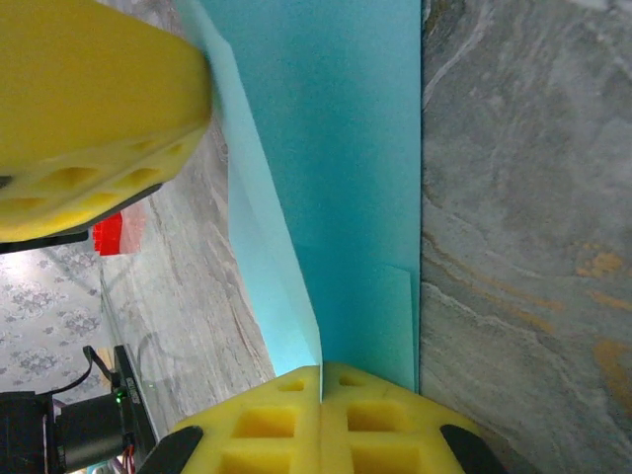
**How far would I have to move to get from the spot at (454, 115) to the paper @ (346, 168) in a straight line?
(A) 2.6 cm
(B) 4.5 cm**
(A)

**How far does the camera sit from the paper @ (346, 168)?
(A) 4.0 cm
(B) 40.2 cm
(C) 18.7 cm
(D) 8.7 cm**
(D)

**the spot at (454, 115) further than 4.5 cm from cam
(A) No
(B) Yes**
(B)

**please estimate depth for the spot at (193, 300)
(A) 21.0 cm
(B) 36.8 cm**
(A)

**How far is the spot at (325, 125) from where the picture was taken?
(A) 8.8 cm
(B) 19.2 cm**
(A)

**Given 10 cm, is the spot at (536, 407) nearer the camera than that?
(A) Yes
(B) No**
(A)

